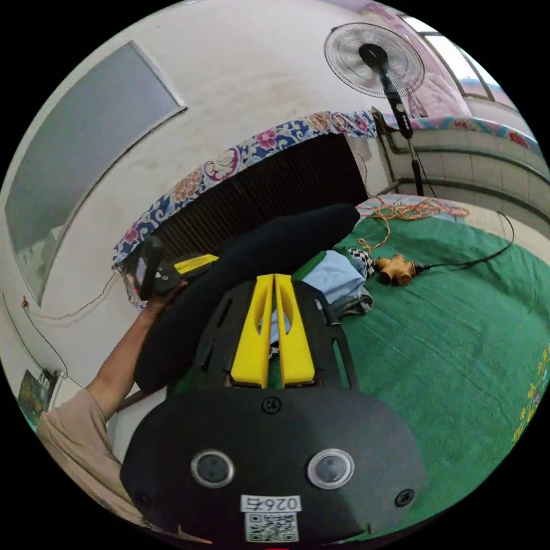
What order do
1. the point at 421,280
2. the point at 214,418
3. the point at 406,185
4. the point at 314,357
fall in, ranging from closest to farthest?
the point at 214,418, the point at 314,357, the point at 421,280, the point at 406,185

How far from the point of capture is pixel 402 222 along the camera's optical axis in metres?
0.496

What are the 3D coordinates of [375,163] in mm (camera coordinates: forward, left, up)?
(996, -796, 896)

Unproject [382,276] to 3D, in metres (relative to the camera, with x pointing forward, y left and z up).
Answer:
(0.416, -0.310, -0.002)

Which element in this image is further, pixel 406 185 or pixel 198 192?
pixel 406 185

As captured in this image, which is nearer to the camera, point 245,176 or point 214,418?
point 214,418

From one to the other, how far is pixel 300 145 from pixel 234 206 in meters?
0.471

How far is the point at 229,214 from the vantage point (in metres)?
0.750

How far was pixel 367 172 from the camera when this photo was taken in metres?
0.993

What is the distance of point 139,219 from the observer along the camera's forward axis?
0.613 m

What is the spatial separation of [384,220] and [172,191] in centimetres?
93.7

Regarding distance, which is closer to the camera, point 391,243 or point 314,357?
point 314,357

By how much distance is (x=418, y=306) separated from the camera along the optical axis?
30.5cm

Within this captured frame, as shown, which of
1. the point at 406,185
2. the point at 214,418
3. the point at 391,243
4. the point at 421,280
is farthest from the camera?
the point at 406,185

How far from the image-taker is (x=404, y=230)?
0.465m

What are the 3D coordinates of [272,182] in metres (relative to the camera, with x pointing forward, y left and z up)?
(0.746, 0.013, 0.456)

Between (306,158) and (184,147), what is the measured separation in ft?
2.138

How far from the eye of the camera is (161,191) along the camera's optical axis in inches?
26.80

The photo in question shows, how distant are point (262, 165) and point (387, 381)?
0.908m

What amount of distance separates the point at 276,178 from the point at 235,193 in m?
0.220

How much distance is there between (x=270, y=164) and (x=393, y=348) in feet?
2.827

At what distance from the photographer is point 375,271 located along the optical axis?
451 millimetres

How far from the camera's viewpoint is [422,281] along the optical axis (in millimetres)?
337
